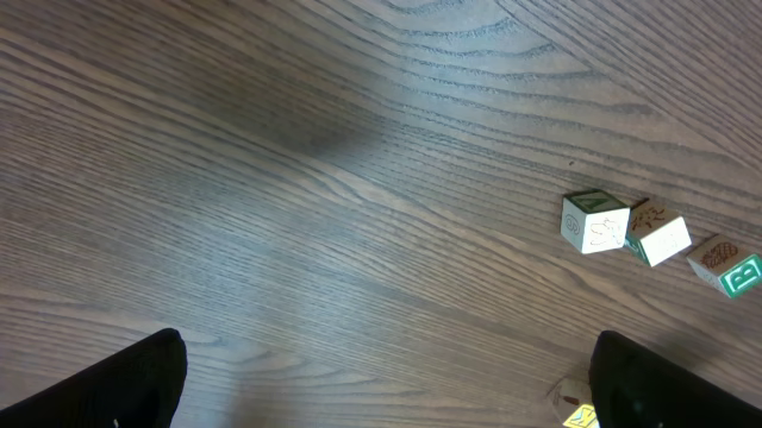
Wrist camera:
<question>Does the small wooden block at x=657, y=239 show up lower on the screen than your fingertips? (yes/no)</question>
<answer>no</answer>
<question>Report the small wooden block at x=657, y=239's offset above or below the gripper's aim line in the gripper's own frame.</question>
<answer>5.7 centimeters down</answer>
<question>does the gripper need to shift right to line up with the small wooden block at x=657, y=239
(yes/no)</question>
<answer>yes</answer>
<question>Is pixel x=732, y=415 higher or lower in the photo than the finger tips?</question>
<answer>lower</answer>
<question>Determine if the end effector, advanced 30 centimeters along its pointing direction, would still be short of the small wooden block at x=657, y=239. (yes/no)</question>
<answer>no</answer>
